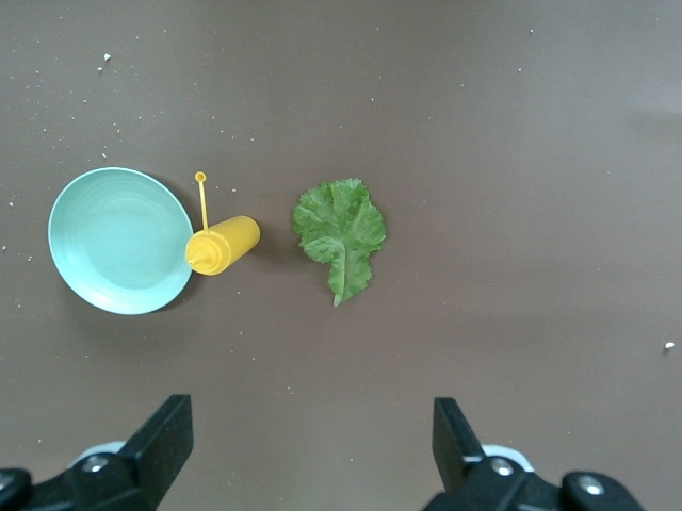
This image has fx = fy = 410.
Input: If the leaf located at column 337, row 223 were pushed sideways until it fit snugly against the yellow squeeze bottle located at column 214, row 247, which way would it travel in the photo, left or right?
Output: left
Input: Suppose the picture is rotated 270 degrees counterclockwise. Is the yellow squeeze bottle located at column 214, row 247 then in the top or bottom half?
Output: top
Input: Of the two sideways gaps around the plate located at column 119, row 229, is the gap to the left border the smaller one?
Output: yes
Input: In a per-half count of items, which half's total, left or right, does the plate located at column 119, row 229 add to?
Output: left
